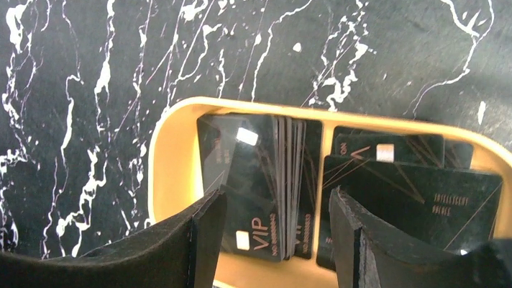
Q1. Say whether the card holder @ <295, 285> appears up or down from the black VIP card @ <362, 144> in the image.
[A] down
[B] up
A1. [A] down

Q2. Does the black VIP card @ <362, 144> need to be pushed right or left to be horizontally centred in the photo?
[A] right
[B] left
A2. [B] left

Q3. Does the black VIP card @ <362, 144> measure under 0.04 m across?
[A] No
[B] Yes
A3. [B] Yes

